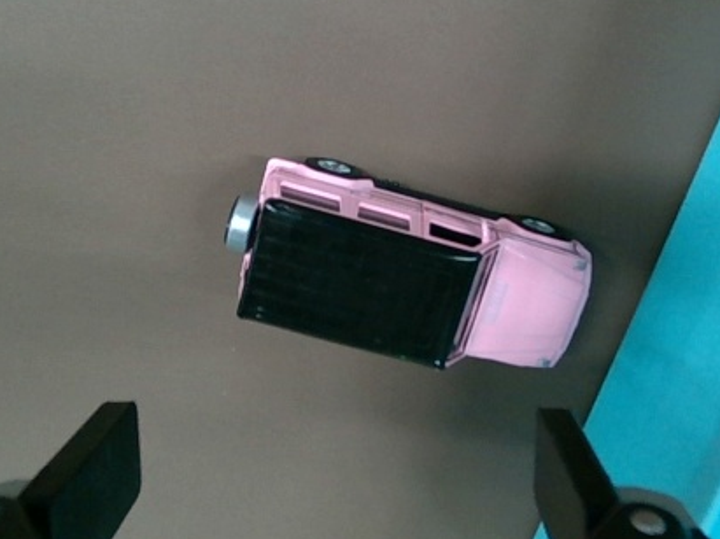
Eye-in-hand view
<question>Can you confirm the jaws are lined up with the pink jeep toy at x=358, y=259 to within 5 centimetres? (Y/N)</question>
<answer>Y</answer>
<question>depth from camera for the pink jeep toy at x=358, y=259
[centimeters]</question>
<answer>21.7</answer>
